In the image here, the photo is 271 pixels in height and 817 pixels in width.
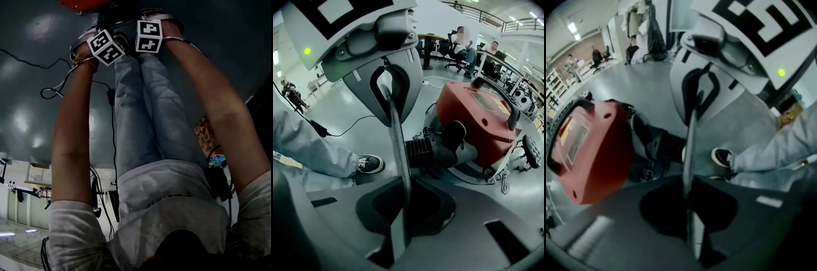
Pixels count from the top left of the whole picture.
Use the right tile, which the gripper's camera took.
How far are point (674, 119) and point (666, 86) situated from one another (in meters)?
0.500

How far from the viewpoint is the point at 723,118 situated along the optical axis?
643 mm

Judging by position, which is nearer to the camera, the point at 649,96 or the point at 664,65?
the point at 649,96

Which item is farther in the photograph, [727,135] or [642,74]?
[642,74]

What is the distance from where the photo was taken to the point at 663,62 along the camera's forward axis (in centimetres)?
119.8

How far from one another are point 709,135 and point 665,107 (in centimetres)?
45.2

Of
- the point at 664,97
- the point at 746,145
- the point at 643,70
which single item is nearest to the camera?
the point at 746,145

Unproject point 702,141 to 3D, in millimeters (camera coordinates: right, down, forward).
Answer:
(149, 44, 558)

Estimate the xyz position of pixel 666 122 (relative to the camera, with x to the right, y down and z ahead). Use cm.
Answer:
(-12.1, -10.8, 63.0)

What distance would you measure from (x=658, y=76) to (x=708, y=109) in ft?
3.994

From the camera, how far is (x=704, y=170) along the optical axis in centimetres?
47.4

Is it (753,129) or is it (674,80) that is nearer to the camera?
(674,80)

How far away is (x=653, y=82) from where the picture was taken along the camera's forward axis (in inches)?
34.61

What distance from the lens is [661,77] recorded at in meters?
0.937

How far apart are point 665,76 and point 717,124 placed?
973 millimetres

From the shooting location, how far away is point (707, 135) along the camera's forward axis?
1.889 feet

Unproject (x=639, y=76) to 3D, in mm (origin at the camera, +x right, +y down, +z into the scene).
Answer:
(-623, -873, 955)

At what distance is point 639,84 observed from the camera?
2.817 ft

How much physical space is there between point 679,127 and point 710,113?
51.1 centimetres

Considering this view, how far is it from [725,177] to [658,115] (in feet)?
2.260

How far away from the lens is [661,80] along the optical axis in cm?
90.0

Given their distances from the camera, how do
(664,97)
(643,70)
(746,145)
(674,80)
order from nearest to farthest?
(674,80) → (746,145) → (664,97) → (643,70)

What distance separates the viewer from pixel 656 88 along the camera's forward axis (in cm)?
82.4
